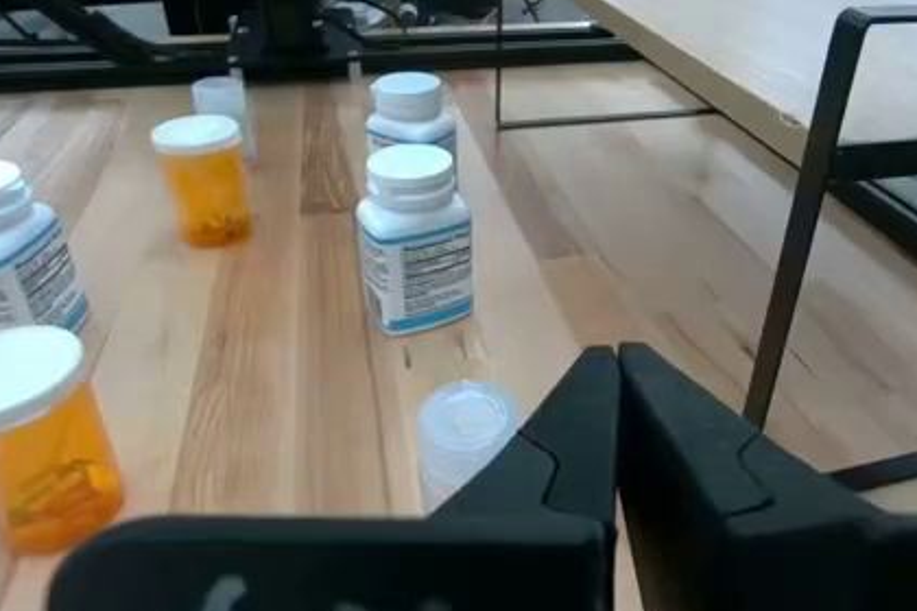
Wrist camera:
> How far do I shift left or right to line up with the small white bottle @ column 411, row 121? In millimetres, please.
left 91
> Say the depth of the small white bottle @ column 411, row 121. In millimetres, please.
412
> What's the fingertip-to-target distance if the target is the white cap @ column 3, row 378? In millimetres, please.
206
